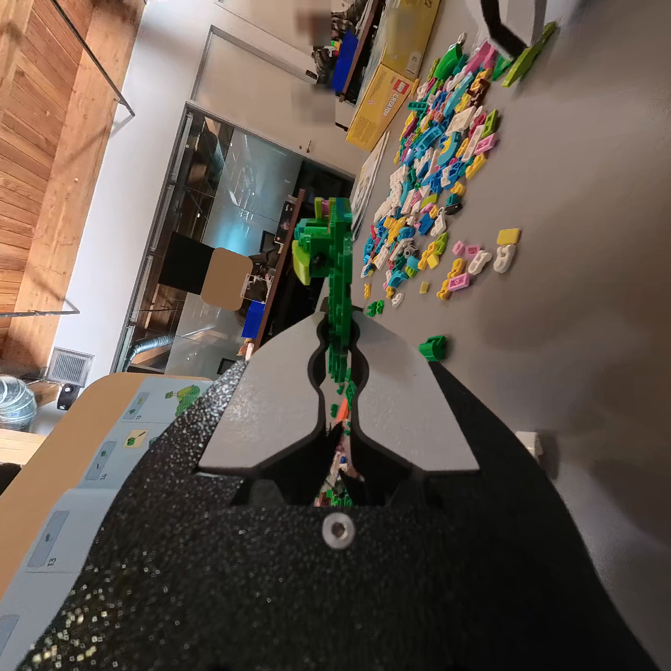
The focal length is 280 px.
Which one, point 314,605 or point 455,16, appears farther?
point 455,16

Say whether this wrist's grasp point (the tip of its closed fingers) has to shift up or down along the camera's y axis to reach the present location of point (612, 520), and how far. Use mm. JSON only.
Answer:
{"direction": "down", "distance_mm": 65}

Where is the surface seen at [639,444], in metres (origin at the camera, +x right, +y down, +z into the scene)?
(0.090, 0.032, 0.084)

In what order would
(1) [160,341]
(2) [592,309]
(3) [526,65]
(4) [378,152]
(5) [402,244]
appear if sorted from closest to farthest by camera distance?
(2) [592,309] < (3) [526,65] < (5) [402,244] < (4) [378,152] < (1) [160,341]

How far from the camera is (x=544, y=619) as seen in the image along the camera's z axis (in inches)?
1.59

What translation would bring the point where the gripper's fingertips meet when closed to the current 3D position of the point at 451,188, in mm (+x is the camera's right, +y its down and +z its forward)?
(96, -113, 90)

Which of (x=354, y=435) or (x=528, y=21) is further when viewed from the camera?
(x=528, y=21)

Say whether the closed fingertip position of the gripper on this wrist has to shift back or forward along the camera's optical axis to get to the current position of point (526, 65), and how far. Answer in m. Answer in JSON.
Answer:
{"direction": "forward", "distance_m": 0.036}

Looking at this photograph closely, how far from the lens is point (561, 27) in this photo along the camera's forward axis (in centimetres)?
16.5

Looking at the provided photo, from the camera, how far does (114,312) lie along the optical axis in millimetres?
3453

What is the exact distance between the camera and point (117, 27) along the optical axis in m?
3.097

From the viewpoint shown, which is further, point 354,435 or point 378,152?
point 378,152

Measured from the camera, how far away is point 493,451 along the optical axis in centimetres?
6.7

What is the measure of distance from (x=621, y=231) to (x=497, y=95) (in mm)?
174

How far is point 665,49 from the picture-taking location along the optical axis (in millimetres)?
108

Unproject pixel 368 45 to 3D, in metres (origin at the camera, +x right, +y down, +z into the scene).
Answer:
(0.240, -2.103, 2.042)

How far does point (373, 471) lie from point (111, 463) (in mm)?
502

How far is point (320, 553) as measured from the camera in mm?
47

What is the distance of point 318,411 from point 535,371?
0.101 meters

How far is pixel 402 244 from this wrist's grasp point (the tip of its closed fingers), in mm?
159

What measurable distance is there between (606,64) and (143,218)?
14.184ft

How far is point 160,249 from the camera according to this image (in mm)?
3607

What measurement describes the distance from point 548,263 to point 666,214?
39mm

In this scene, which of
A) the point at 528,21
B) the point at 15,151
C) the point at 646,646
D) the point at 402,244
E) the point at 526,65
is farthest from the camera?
the point at 15,151

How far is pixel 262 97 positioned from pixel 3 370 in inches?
176.45

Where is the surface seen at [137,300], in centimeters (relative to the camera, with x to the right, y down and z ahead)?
(-249.6, -44.4, 355.6)

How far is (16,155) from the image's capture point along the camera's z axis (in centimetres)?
267.4
